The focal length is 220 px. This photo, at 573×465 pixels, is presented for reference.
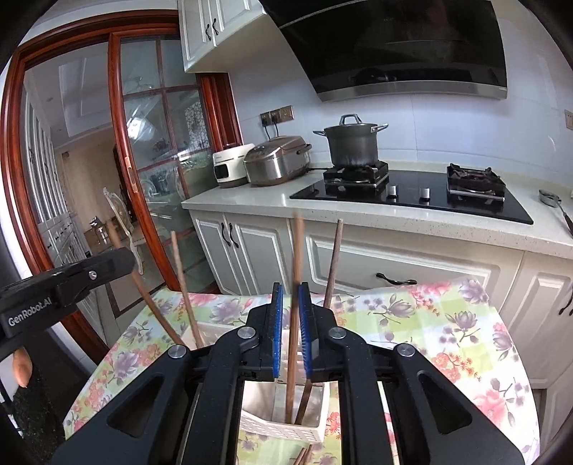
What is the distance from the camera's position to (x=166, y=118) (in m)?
1.132

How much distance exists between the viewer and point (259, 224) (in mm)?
857

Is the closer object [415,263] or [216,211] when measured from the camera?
[415,263]

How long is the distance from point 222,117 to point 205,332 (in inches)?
62.40

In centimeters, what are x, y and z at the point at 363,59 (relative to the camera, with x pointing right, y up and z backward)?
(30.5, 71.5, -63.8)

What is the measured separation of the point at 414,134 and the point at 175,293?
1116 millimetres

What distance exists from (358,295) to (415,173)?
2.195 feet

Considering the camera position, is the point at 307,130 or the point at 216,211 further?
the point at 307,130

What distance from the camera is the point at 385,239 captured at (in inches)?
21.75

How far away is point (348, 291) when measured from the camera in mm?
731

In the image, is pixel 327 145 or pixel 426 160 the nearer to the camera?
pixel 426 160

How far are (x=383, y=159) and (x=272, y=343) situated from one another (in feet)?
3.611

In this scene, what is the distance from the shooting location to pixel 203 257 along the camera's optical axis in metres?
1.563

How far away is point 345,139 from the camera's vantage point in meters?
0.698

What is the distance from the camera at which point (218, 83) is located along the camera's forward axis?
1274 mm

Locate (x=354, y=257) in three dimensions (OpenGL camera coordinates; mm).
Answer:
(201, -64, -647)

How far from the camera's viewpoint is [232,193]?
3.553ft

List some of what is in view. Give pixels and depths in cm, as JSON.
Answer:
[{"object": "floral tablecloth", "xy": [448, 322], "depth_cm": 28.7}, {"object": "white slotted holder", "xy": [287, 426], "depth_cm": 13.2}]
